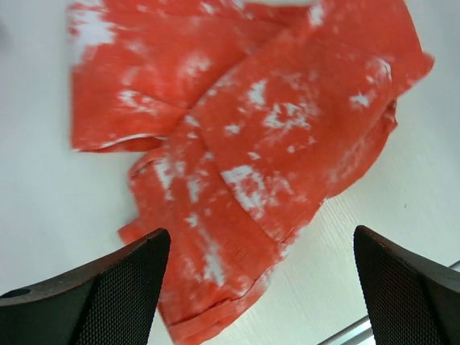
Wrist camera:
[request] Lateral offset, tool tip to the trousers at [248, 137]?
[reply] left: 9 mm
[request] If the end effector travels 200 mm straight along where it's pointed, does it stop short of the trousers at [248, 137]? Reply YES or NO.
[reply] NO
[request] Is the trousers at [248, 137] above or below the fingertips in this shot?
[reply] above
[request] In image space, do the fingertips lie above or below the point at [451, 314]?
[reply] above
